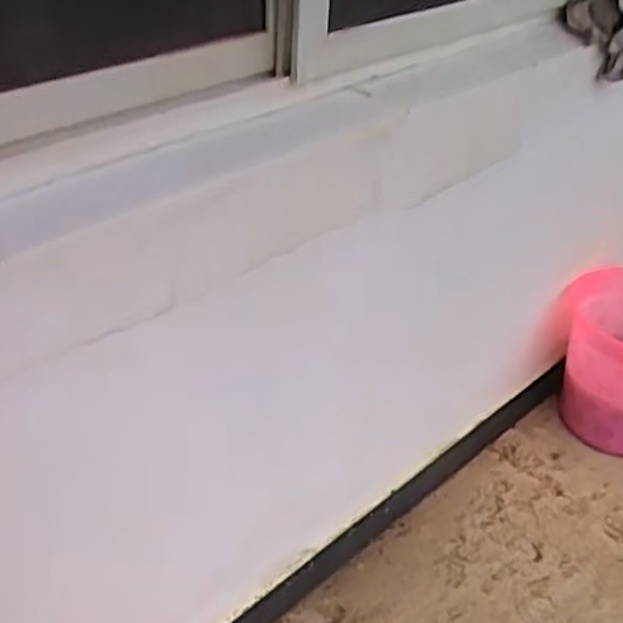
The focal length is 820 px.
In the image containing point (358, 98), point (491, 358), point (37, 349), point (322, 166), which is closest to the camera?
point (37, 349)

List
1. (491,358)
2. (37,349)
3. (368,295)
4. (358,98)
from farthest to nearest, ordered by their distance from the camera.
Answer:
1. (491,358)
2. (368,295)
3. (358,98)
4. (37,349)

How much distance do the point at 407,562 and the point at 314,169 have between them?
31.92 inches

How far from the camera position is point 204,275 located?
0.876 metres

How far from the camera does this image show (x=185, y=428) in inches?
40.97

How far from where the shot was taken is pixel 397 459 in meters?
1.430

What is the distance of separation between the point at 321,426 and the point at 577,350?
729 mm

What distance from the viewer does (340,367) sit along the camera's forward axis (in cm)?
124.9

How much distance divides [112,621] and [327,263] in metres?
0.512

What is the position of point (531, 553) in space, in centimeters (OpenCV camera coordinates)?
(39.4, 43.5, 147.0)

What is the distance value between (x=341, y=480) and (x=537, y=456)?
1.627 ft

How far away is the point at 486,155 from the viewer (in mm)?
1079

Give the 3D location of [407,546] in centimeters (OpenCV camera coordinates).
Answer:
(17.2, 41.9, 146.4)

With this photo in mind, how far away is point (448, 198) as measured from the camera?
122.4 centimetres

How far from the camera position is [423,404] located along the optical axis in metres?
1.392

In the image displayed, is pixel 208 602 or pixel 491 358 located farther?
pixel 491 358

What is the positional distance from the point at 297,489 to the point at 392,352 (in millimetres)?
265

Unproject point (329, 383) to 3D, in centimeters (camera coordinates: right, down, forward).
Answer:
(2.7, 11.1, 126.1)

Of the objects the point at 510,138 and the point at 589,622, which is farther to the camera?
the point at 589,622

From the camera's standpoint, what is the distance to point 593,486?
161.4 centimetres

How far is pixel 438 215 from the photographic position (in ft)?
3.969

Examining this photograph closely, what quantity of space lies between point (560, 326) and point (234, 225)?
1025 millimetres

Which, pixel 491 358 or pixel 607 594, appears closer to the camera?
pixel 607 594
